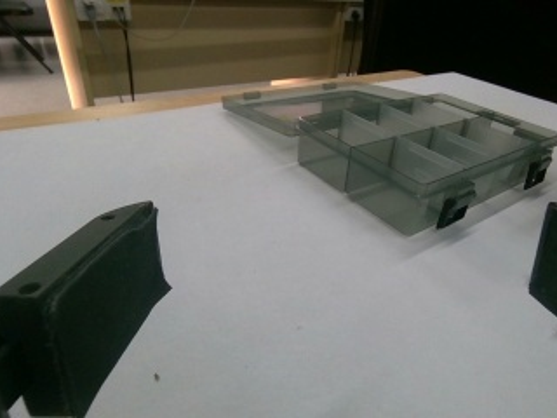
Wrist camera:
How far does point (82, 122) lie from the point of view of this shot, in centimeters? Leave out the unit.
38.4
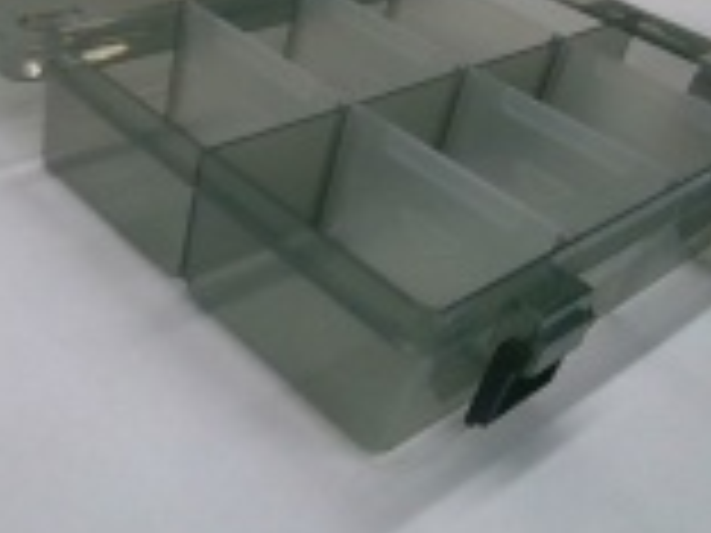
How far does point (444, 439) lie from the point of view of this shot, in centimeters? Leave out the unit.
22.6
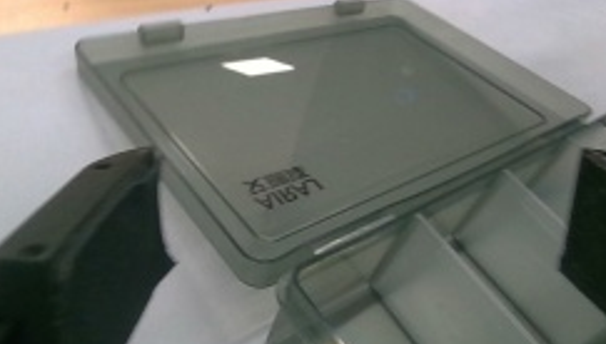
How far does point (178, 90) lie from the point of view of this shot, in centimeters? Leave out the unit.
23.2
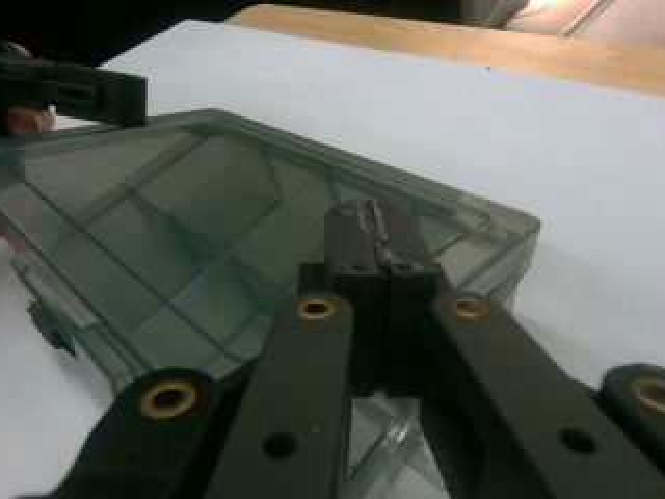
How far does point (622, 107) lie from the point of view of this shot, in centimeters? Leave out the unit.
26.5
